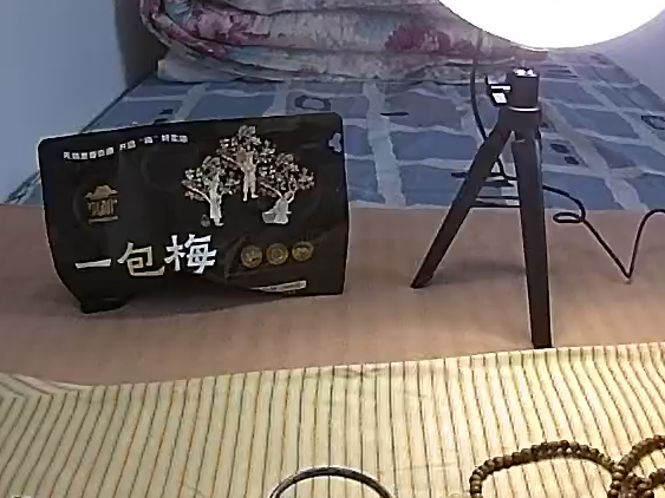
[request] Can you estimate how far the tripod at (517, 125) is from the black snack bag at (228, 200)? Tell me briefly.
[reply] Best guess: 0.222 m.
[request] Along the viewing direction, how far away is the tripod? Answer in a sentence.
[reply] It's roughly 0.509 m from the lens.
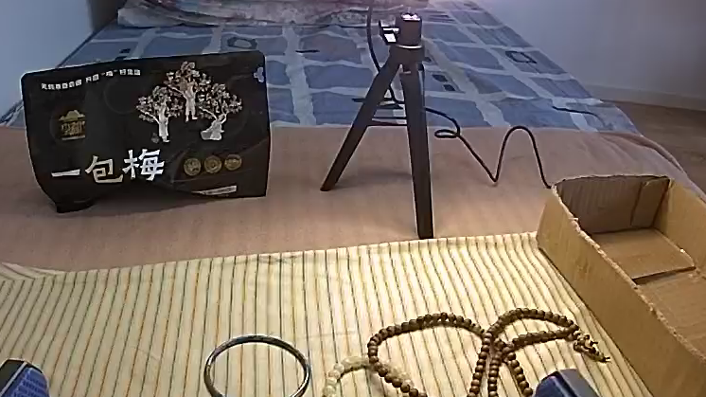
[request] Can you estimate how far the black snack bag at (179, 120) is from the tripod at (405, 44)? Tell me briefly.
[reply] Best guess: 0.221 m.
[request] Along the viewing direction, how far away is the black snack bag? Answer in a sentence.
[reply] It's roughly 0.543 m from the lens.
